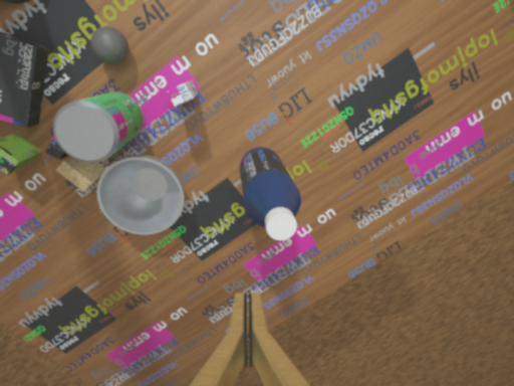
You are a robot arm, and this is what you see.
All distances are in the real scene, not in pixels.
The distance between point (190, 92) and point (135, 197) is 19.8 centimeters.
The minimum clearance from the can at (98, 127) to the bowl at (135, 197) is 1.5 centimeters.
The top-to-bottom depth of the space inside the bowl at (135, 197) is 5.2 centimeters.
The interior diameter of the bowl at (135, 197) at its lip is 10.7 centimeters.
